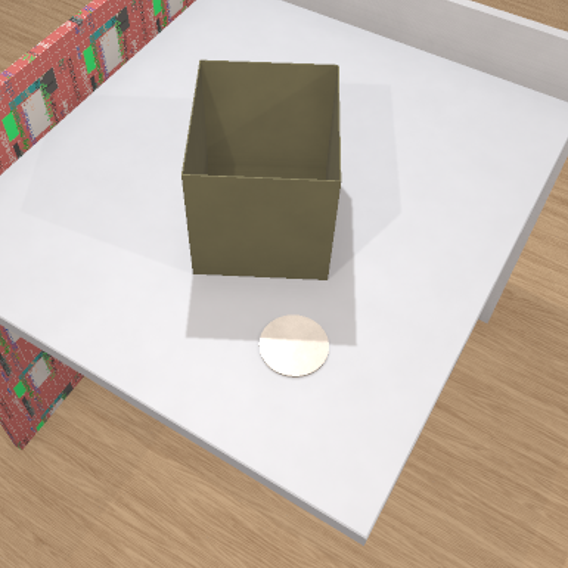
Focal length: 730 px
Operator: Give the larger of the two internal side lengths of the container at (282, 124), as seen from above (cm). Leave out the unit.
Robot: 21
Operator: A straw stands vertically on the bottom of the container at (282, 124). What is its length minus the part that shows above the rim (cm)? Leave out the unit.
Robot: 21
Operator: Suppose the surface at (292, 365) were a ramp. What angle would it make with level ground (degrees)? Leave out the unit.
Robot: 0
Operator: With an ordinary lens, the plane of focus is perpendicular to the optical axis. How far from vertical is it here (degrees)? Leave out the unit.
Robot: 56
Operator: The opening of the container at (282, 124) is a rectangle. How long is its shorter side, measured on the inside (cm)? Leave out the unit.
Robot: 19
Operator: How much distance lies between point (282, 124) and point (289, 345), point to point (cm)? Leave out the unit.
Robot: 34
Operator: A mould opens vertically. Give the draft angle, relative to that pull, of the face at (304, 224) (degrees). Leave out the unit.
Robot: 0
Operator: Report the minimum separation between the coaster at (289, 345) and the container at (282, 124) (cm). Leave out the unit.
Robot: 6
